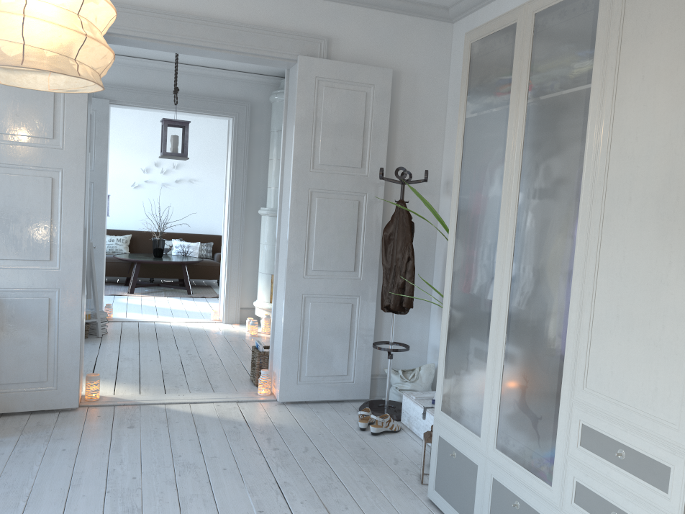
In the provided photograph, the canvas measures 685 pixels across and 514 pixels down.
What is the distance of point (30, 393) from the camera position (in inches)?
152

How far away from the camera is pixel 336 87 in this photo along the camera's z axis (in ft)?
14.2

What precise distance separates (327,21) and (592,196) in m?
2.85

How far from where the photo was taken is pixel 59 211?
151 inches

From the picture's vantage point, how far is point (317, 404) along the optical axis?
4.43 m

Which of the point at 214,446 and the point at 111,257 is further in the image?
the point at 111,257

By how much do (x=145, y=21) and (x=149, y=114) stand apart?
705 cm

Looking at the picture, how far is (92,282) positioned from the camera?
6.17m

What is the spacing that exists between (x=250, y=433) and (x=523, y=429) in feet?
5.93

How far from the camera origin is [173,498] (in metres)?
2.88

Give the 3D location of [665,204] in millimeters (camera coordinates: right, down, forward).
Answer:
(888, -145, 1748)

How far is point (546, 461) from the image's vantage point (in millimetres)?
3939

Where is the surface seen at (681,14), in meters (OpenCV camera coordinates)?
(0.92, -0.65, 1.73)

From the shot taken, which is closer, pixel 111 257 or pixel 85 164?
pixel 85 164

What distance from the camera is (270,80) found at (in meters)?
7.19

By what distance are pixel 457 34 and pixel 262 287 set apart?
3564mm

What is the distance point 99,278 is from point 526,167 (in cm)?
452

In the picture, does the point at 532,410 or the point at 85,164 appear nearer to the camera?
the point at 85,164

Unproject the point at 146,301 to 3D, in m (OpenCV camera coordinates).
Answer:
(-2.62, 0.59, 8.56)

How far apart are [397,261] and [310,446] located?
4.22 ft

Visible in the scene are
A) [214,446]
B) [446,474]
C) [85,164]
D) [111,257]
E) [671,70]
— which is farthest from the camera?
[111,257]

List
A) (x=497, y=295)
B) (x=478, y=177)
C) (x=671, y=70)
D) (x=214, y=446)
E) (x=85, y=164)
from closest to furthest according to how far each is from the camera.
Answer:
(x=671, y=70), (x=497, y=295), (x=214, y=446), (x=85, y=164), (x=478, y=177)

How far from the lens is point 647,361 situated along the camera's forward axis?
70.0 inches
